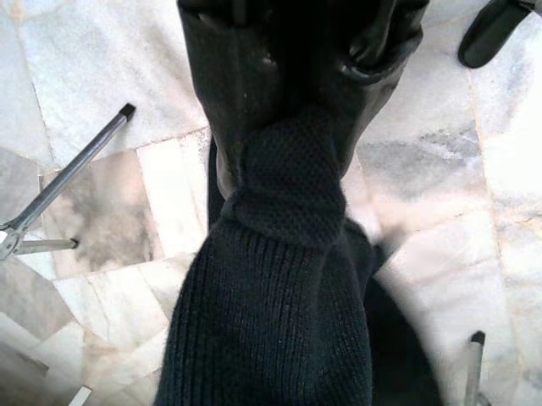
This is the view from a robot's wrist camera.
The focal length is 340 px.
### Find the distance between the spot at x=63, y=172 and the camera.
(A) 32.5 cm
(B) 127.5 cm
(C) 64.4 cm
(C)

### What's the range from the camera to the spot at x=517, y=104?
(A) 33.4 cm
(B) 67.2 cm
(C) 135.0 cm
(B)

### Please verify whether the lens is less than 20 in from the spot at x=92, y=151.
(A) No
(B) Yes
(A)

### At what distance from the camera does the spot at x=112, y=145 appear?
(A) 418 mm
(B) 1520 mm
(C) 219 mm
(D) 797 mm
(D)

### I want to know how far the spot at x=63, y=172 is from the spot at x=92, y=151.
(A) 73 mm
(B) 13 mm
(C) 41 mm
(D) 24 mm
(A)

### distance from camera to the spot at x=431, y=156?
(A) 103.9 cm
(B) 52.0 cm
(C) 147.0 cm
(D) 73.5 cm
(D)

